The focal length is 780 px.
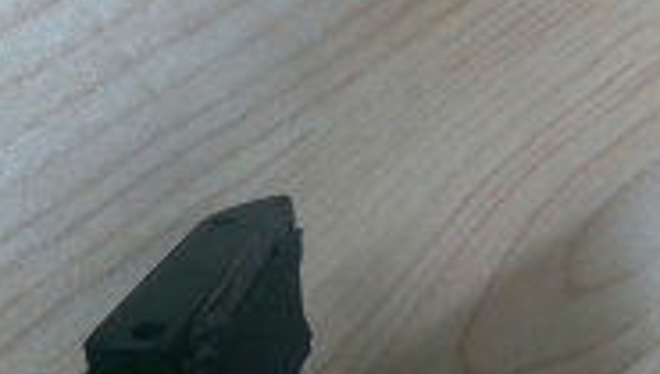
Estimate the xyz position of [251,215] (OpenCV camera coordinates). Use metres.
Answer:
(-0.009, 0.004, 0.100)

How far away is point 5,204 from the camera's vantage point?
0.127 m

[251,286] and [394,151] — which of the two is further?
[394,151]

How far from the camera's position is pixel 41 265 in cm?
12.6

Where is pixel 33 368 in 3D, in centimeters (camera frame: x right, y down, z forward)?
(-4.3, 2.7, 12.4)

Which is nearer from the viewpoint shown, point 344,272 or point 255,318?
point 255,318

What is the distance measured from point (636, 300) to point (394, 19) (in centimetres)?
6.0

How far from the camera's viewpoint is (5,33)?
5.14 inches

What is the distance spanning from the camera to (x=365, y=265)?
123 mm

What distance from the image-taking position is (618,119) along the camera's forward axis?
0.123m

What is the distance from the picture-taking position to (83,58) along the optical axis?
12.9cm

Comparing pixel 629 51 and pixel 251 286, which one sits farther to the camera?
pixel 629 51

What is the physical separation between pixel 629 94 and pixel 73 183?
3.49 inches

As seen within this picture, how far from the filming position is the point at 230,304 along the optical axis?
0.082m

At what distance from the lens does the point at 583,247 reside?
0.397ft

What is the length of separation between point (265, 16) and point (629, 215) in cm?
6.6

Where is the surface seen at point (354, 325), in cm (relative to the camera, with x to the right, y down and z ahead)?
(0.4, 2.2, 12.2)

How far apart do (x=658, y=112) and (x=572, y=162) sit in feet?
0.057

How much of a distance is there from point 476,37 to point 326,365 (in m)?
0.058

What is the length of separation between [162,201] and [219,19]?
0.030 meters

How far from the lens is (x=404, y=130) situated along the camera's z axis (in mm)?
125
